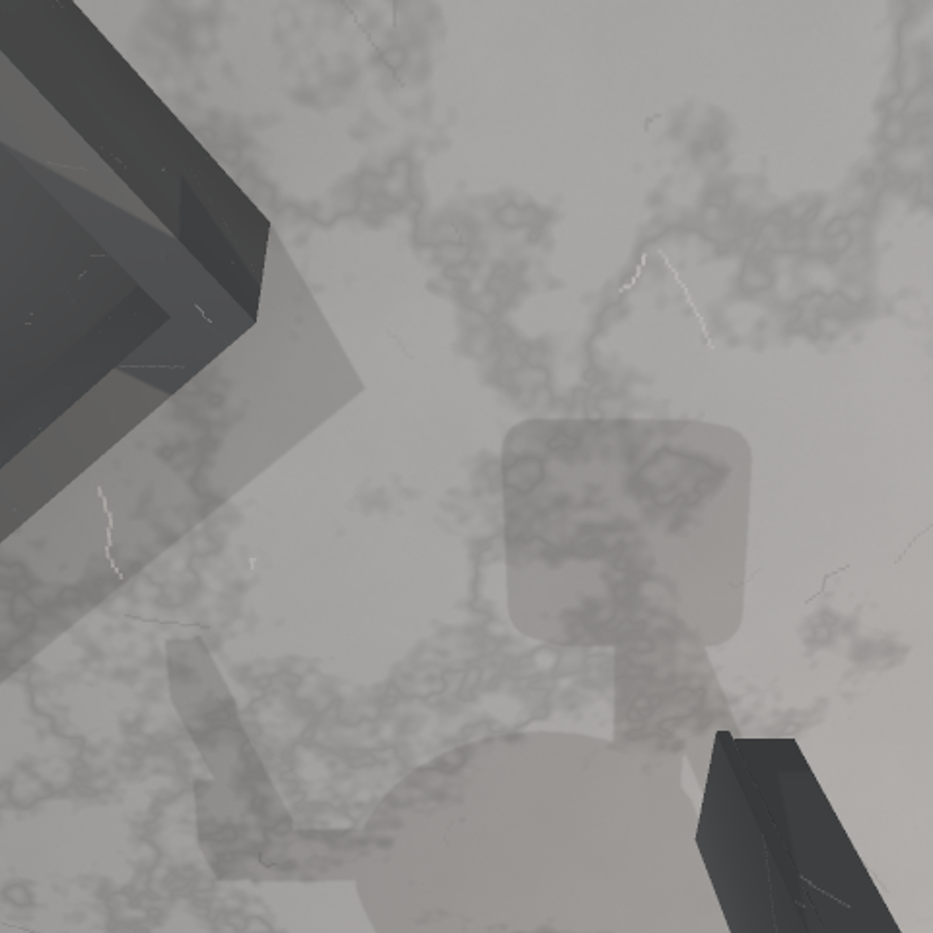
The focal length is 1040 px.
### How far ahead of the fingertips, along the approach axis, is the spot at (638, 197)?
10.9 centimeters

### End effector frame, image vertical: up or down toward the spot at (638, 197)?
up

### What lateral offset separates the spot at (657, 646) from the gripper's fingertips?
right: 8.0 centimeters

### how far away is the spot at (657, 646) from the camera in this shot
23.7 centimeters

